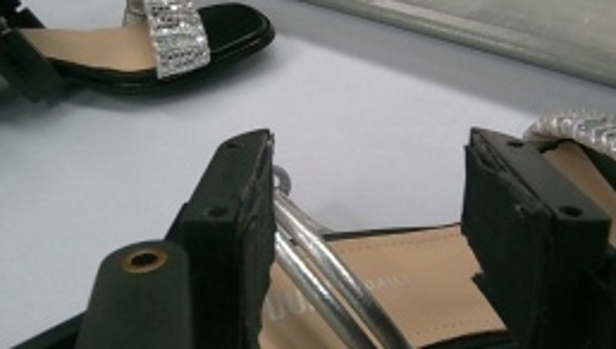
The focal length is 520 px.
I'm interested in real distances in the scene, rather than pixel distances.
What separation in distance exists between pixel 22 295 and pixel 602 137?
247 mm

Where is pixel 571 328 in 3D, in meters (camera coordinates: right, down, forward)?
(0.038, 0.022, 0.075)

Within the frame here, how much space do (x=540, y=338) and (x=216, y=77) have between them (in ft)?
0.914

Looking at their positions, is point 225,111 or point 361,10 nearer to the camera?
point 225,111

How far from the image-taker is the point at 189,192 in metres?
0.261

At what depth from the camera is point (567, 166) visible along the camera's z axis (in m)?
0.223

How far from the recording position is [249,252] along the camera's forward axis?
80mm

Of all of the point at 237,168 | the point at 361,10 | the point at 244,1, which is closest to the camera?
the point at 237,168

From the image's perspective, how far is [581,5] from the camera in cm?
33.3

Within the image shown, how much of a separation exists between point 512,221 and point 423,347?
0.260 feet

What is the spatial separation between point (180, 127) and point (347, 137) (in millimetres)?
96

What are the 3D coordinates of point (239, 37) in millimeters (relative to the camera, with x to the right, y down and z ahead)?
(-41, -84, 315)

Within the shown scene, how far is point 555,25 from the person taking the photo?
1.052 ft

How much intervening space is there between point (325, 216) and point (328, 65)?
11.7 centimetres

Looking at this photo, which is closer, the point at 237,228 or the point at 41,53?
the point at 237,228

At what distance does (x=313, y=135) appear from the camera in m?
0.279

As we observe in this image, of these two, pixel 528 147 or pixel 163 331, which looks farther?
pixel 528 147

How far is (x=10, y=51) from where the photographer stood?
0.280m

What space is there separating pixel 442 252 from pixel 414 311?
0.030 m

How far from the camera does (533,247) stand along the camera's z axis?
0.245 ft

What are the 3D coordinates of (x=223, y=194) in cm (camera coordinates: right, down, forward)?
(-1.3, 0.3, 8.0)

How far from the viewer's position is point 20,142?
11.98 inches

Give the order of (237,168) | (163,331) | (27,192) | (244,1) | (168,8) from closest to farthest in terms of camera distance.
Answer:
(163,331)
(237,168)
(27,192)
(168,8)
(244,1)
